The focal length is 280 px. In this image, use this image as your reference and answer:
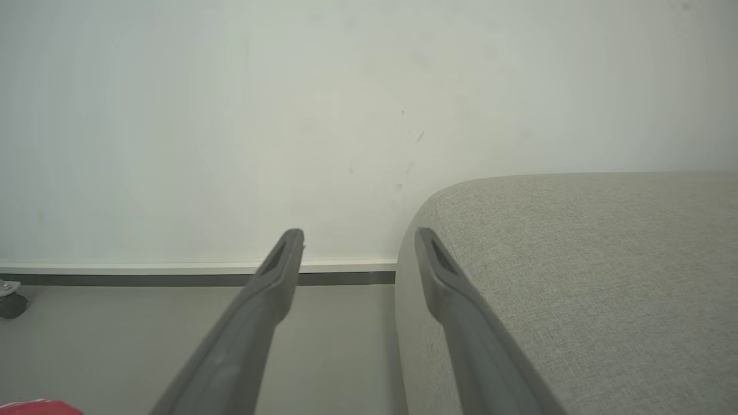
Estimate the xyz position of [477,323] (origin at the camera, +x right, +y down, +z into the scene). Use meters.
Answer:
(0.026, 0.023, 0.069)

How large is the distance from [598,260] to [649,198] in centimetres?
13.5

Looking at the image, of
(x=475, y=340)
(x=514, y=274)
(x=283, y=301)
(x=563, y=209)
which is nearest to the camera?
(x=475, y=340)

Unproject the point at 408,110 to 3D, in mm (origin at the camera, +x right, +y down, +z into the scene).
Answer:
(58, -187, 435)

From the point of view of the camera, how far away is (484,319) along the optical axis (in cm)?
7.0

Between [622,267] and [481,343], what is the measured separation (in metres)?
0.20

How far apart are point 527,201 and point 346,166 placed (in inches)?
11.65

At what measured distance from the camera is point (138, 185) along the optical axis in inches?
19.44

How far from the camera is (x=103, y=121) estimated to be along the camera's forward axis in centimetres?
43.2

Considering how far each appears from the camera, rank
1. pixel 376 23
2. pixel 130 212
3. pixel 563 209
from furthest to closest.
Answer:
pixel 130 212
pixel 376 23
pixel 563 209

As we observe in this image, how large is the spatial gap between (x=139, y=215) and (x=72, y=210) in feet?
0.46

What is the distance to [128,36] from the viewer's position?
370 millimetres

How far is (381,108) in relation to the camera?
1.420 ft

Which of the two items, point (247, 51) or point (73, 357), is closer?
point (247, 51)

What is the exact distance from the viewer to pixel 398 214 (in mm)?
538

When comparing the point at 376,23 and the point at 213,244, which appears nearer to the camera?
the point at 376,23

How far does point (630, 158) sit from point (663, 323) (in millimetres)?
467

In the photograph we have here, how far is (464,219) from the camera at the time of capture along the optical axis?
0.943 ft

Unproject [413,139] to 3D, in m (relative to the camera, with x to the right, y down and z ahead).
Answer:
(0.069, -0.150, 0.459)

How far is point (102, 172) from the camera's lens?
1.573ft

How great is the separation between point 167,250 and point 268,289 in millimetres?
636

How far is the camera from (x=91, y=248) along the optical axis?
1.869 feet

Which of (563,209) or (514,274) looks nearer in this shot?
(514,274)
